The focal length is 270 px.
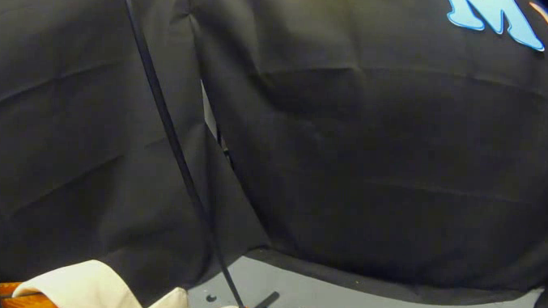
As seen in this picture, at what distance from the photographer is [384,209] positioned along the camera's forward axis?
0.809 m

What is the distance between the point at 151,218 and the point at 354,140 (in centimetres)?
79.9

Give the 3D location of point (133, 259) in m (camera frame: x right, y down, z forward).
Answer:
(-0.544, 0.452, 0.822)

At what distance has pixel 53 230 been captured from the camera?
608 mm

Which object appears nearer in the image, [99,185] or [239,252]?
[99,185]

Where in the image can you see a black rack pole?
(169,131)

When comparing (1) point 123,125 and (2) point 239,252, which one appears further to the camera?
(2) point 239,252

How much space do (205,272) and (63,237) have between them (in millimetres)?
656

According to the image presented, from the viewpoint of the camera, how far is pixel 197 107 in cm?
94.1

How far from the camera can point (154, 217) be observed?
896mm

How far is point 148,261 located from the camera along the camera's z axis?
2.832 feet

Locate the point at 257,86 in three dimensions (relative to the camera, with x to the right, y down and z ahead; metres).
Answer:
(-0.046, -0.249, 0.817)

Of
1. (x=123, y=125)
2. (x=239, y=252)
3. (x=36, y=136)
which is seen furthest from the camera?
(x=239, y=252)

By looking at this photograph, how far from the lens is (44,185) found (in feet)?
1.994

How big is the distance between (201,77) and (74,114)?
1.624 feet

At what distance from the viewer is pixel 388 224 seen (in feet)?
2.709

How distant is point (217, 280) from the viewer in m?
1.006

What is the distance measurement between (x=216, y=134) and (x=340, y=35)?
2.005 ft
